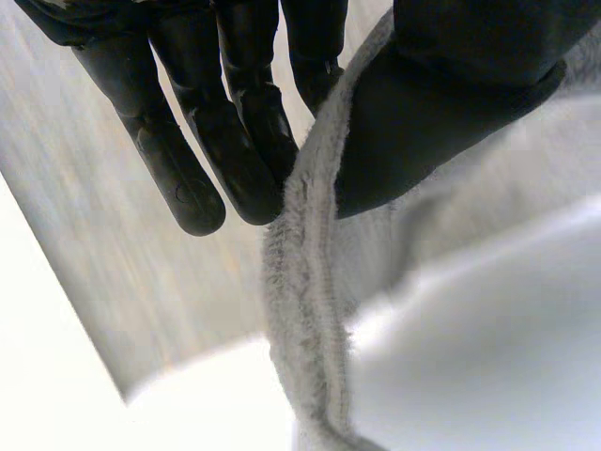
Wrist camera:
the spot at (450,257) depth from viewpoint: 678 mm
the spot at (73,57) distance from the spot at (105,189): 192 mm
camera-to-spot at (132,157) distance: 563 mm
